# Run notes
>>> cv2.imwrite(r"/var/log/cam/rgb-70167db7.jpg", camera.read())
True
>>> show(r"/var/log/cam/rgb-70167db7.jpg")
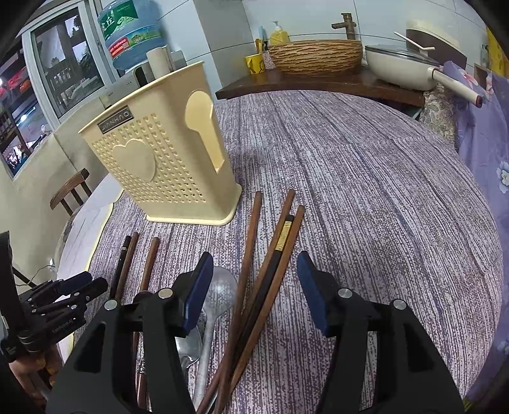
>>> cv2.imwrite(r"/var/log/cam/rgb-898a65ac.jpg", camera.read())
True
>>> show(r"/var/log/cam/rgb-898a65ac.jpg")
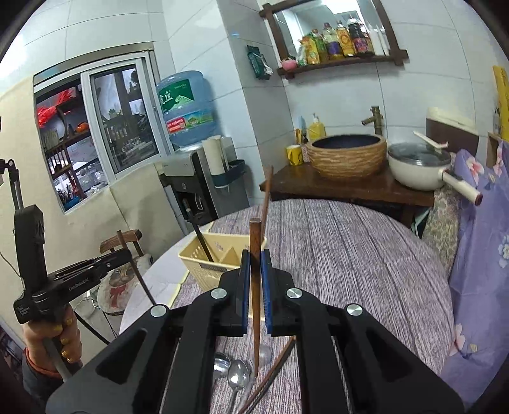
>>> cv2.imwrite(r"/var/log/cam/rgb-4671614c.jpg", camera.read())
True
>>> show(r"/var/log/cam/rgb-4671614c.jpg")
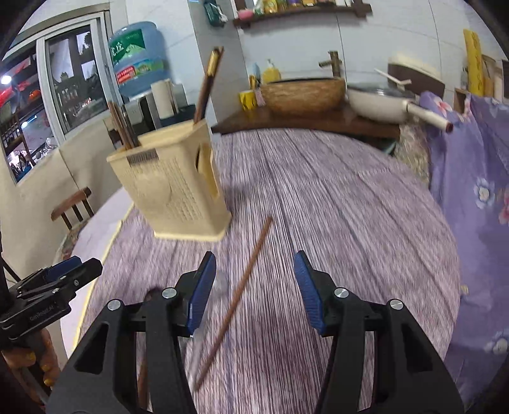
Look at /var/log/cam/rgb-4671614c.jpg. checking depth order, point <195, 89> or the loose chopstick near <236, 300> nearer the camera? The loose chopstick near <236, 300>.
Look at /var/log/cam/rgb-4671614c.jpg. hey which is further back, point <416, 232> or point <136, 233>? Point <136, 233>.
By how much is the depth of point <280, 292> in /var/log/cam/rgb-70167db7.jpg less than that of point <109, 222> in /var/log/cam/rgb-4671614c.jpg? 8.7 inches.
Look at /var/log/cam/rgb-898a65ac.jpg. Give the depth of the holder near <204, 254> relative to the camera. 13.9 inches.
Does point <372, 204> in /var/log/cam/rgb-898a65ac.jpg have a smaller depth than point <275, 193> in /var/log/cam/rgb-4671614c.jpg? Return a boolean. False
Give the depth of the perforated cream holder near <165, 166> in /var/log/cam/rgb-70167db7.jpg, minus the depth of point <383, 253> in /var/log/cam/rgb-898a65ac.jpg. -8.6 inches.
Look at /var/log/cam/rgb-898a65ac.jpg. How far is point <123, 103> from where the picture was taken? 33.8 inches.
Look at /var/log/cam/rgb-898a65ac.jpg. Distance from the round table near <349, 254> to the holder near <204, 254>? 12.7 inches.
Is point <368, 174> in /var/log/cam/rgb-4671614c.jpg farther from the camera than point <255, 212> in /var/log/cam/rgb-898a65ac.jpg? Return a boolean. False
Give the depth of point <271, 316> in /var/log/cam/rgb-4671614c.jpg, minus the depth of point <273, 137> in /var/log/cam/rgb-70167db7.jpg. -5.0 inches.
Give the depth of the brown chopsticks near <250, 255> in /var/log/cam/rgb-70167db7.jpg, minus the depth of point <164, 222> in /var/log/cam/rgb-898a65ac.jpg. -36.1 inches.
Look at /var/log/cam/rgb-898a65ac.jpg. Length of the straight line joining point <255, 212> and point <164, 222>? 26.3 inches.
